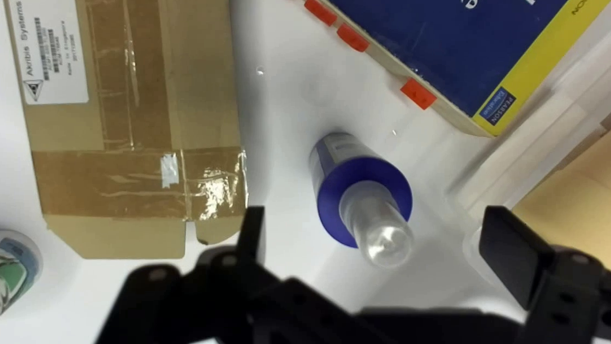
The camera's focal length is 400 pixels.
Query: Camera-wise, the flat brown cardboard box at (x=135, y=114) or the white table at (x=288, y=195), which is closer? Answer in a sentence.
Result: Between the white table at (x=288, y=195) and the flat brown cardboard box at (x=135, y=114), the nearer to the camera turns out to be the flat brown cardboard box.
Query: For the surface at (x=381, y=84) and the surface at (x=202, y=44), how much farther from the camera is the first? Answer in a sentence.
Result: Seen from the camera, the surface at (x=381, y=84) lies further off than the surface at (x=202, y=44) by about 7.3 cm.
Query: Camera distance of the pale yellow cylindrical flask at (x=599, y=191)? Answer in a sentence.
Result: From where the picture was taken, the pale yellow cylindrical flask at (x=599, y=191) is about 29.1 cm away.
